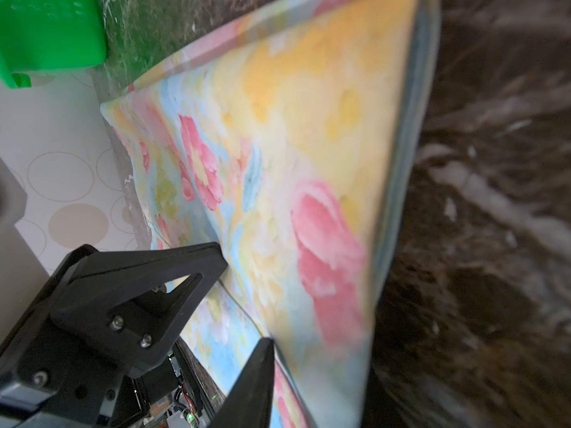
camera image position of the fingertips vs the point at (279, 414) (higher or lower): higher
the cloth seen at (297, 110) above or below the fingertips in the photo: above
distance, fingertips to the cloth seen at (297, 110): 8.2 centimeters
